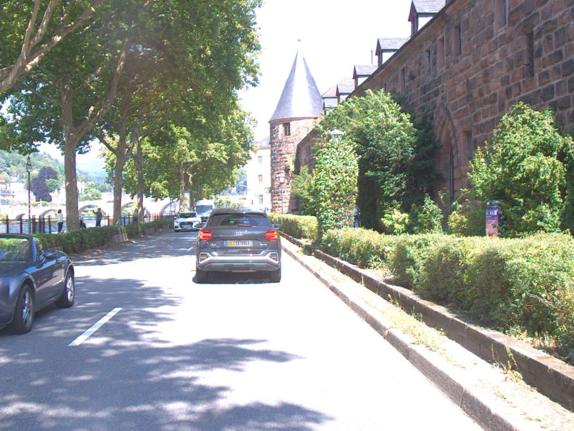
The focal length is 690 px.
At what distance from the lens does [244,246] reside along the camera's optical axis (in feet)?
44.3

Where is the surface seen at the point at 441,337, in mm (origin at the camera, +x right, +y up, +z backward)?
(1626, -1226, -7379)

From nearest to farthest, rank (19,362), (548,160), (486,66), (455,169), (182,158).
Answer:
(19,362), (548,160), (486,66), (455,169), (182,158)

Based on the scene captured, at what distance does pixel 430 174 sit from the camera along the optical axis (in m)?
29.5

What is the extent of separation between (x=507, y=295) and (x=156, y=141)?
198 ft

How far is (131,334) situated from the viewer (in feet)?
27.2

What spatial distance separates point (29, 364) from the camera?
679cm

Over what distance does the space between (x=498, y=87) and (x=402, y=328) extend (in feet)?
55.8

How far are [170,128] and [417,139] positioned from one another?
128ft

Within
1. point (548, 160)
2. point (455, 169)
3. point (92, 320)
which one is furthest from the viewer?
point (455, 169)

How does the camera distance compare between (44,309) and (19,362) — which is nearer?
(19,362)

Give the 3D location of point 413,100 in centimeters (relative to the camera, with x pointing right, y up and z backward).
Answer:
(607, 524, -3324)

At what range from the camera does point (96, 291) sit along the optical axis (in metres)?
13.0

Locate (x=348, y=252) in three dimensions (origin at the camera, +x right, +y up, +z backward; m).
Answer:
(1.38, -0.80, -15.67)

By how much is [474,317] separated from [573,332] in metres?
1.89

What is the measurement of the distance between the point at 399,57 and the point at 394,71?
1.88 m

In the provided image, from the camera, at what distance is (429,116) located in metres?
30.7

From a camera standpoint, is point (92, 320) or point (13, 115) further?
point (13, 115)

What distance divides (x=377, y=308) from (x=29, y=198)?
25.9 meters

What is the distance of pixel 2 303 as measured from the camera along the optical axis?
8501 mm

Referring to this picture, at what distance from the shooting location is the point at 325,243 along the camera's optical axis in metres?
19.8

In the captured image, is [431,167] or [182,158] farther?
[182,158]

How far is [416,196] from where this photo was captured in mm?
29610
